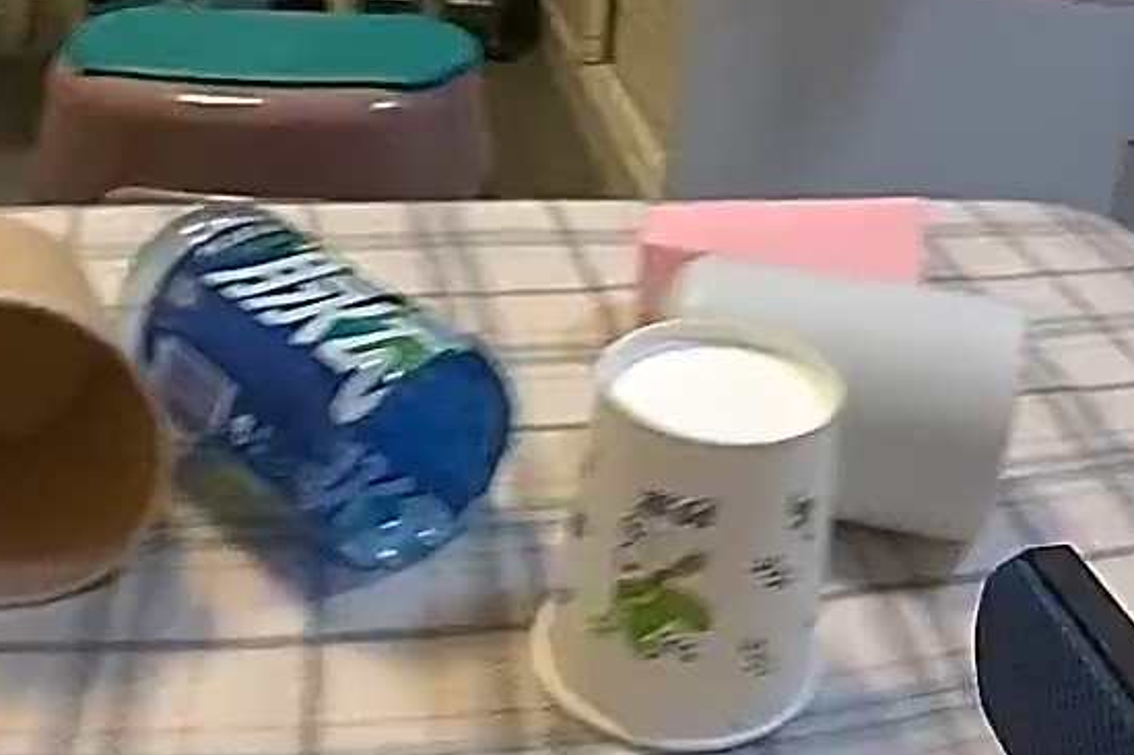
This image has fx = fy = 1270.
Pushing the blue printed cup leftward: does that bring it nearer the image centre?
no
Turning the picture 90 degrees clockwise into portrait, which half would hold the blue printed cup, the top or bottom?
top
